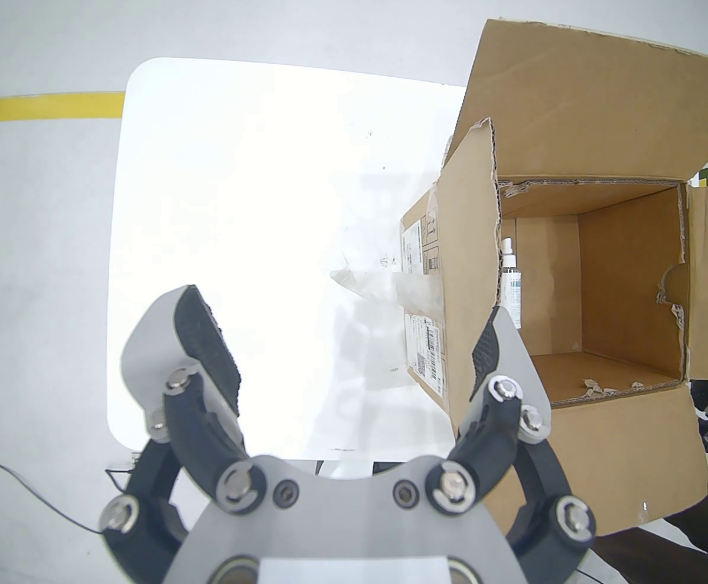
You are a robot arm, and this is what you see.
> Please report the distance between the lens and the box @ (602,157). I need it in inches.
10.2 in from the camera.
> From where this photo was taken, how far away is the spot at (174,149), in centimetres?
I'd say 39.8 cm.
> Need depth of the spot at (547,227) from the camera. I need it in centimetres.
Around 44.3 cm.
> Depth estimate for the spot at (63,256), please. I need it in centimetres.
Around 95.6 cm.
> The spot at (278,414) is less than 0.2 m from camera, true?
No.
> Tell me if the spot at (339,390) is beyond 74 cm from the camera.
No.
